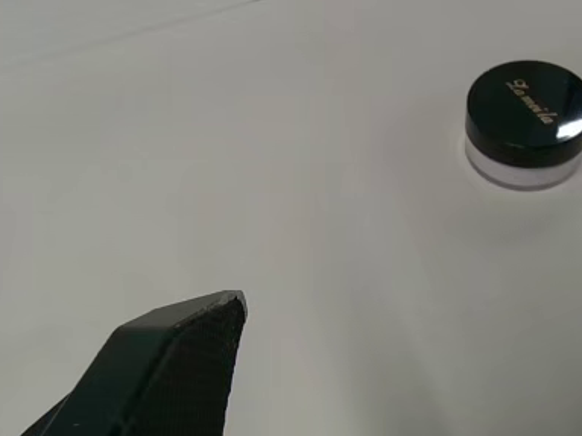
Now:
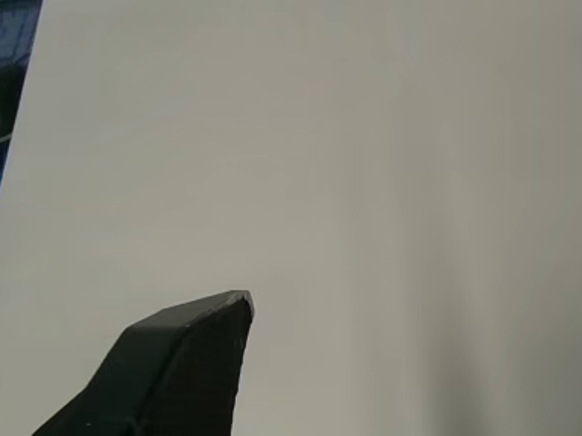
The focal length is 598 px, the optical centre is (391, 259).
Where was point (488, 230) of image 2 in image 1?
[315, 376]
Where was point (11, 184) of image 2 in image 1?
out of view
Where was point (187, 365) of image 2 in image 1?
on the gripper
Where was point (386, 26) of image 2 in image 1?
[184, 153]
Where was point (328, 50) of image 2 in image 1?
[121, 188]
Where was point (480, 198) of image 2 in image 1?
[303, 339]
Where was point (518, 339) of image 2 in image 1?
out of view
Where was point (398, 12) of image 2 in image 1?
[196, 136]
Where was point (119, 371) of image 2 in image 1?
on the gripper
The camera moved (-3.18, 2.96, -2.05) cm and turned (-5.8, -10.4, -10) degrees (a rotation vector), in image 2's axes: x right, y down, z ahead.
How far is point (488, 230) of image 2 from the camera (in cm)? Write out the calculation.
Match in image 1: (315, 376)
Lens distortion: small
Without the rotation = (315, 376) rotated by (5.8, 10.4, 10) degrees = (410, 308)
Disparity in x = 410 - 488 = -78 px
Pixels from centre = 410 - 391 = 19 px
Depth = (focal length * move right - pixels from centre * move ahead) / disparity = (598 * (-3.18) - 19 * (-2.05)) / (-78) = (-1901.64 - (-38.95)) / (-78) = -1862.69 / (-78) = 23.9 cm
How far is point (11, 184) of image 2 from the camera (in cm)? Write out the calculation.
Match in image 1: out of view, so can't triangulate
Depth: about 29.4 cm
